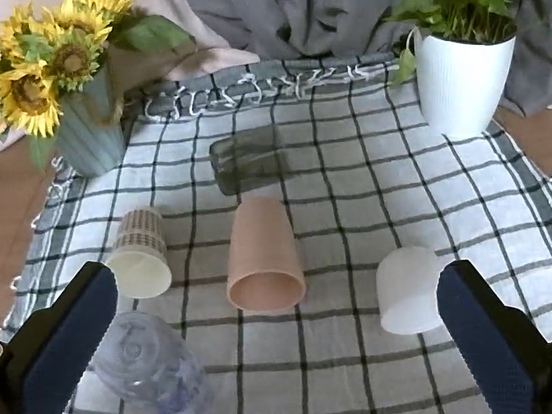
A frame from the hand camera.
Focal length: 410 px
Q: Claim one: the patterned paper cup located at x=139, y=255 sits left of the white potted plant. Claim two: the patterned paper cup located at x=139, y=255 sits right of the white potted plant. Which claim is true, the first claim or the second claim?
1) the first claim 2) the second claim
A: 1
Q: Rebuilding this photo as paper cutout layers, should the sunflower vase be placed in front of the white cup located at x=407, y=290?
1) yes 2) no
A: 2
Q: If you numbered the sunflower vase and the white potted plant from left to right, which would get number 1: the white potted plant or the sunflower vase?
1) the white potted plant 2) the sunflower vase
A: 2
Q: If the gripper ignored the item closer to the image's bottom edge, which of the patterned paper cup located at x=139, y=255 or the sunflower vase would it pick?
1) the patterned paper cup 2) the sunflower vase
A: 2
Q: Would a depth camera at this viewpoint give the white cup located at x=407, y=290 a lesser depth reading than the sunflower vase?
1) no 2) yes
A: 2
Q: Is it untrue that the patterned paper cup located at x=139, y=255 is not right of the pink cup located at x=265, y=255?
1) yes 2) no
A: 2
